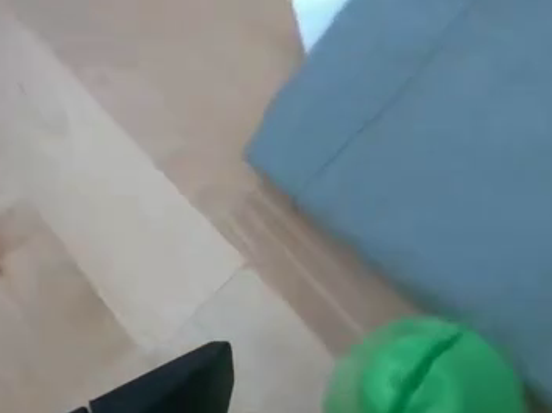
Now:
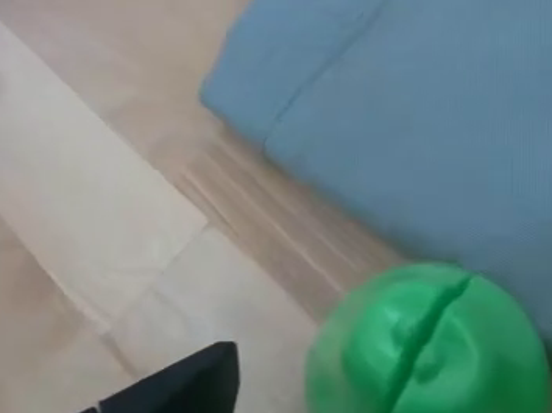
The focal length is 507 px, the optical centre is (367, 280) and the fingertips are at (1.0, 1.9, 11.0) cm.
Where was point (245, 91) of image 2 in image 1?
[285, 153]
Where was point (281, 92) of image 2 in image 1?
[316, 156]
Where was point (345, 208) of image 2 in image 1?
[366, 259]
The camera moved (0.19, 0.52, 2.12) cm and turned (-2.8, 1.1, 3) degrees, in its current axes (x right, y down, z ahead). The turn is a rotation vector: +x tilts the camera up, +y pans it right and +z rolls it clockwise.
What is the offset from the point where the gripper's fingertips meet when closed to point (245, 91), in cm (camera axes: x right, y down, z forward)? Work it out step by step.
In image 1: (285, 153)
Lens distortion: small
With the camera's turn undone = (285, 153) rotated by (2.8, -1.1, -3) degrees = (266, 131)
Disparity in y = 131 − 91 = 40 px
Pixels from centre = 131 − 280 = -149 px
Depth = (focal length × move down − pixels from centre × move ahead) / disparity = (507 × 0.52 − (-149) × 2.12) / 40 = (263.64 − (-315.88)) / 40 = 579.52 / 40 = 14.5 cm
Right of the camera = (x − centre x) × depth / focal length = (245 − 367) × 14.5 / 507 = -3.5 cm
Down from the camera = (y − centre y) × depth / focal length = (91 − 280) × 14.5 / 507 = -5.4 cm
From the fingertips = (right, down, depth) − fingertips = (-3.5, -5.4, 14.5) − (1.0, 1.9, 11.0) = (-4.5, -7.3, 3.5) cm
Would closing now pinch that exact spot? no
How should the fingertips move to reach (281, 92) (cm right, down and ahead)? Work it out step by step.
In image 1: (316, 156)
Lens distortion: small
With the camera's turn undone = (316, 156) rotated by (2.8, -1.1, -3) degrees = (298, 132)
Disparity in y = 132 − 92 = 40 px
Pixels from centre = 132 − 280 = -148 px
Depth = (focal length × move down − pixels from centre × move ahead) / disparity = (507 × 0.52 − (-148) × 2.12) / 40 = (263.64 − (-313.76)) / 40 = 577.4 / 40 = 14.4 cm
Right of the camera = (x − centre x) × depth / focal length = (281 − 367) × 14.4 / 507 = -2.4 cm
Down from the camera = (y − centre y) × depth / focal length = (92 − 280) × 14.4 / 507 = -5.3 cm
From the fingertips = (right, down, depth) − fingertips = (-2.4, -5.3, 14.4) − (1.0, 1.9, 11.0) = (-3.4, -7.2, 3.4) cm
Would closing now pinch that exact spot? no
